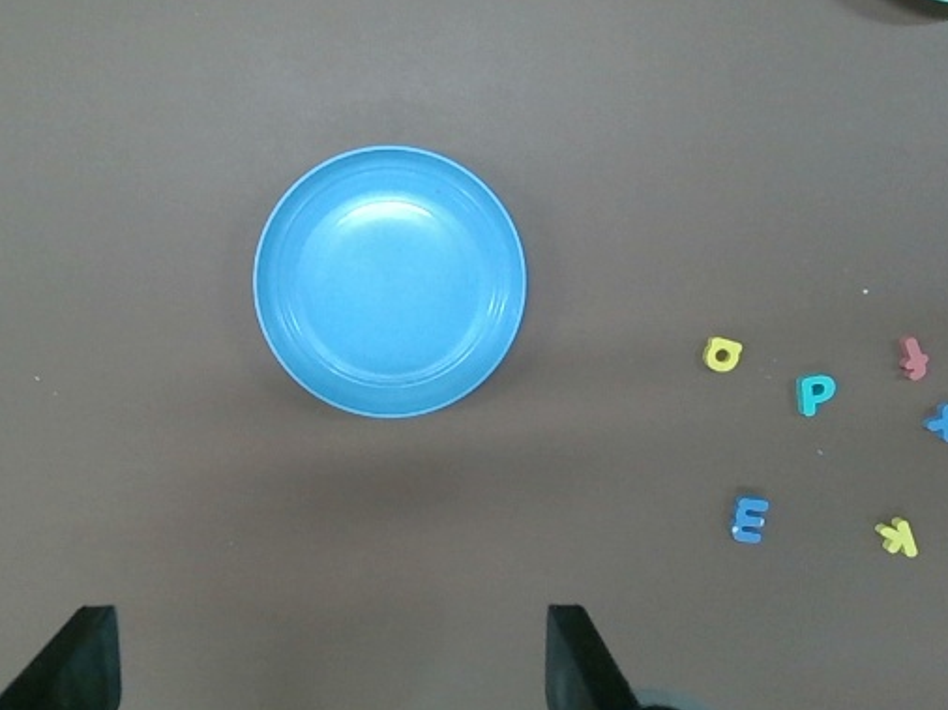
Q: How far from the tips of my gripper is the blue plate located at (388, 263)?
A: 399 millimeters
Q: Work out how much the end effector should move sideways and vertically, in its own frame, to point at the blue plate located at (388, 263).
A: right by 16 millimeters, up by 91 millimeters
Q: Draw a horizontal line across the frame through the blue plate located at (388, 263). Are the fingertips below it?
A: yes
